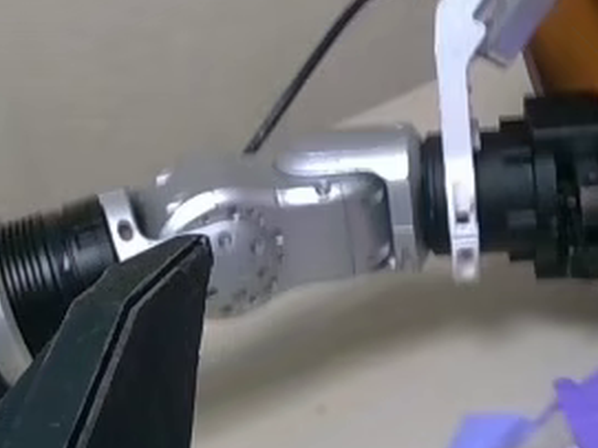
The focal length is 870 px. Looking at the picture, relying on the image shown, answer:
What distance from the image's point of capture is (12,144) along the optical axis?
937 mm

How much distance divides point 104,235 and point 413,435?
0.132m

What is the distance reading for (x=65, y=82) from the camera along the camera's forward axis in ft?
3.065

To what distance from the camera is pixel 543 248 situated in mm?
297

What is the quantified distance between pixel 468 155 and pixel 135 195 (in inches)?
4.70

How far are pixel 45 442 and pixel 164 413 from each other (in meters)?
0.019

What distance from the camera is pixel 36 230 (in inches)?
11.96

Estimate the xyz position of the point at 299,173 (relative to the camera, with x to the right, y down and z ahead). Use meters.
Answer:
(0.001, -0.018, 0.308)

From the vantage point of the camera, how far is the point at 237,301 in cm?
31.2

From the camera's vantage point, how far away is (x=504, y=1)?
0.902ft

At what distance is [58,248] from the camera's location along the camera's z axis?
11.77 inches

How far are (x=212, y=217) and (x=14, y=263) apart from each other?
0.069m

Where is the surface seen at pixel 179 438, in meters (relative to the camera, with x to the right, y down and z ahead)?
(-0.012, 0.023, 0.093)

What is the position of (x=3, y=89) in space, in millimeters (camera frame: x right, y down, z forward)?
(-311, -143, 918)

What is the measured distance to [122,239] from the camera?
30.0 centimetres

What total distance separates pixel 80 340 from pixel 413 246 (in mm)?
240

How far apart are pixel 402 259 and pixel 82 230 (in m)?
0.115

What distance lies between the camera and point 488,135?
30.6 cm
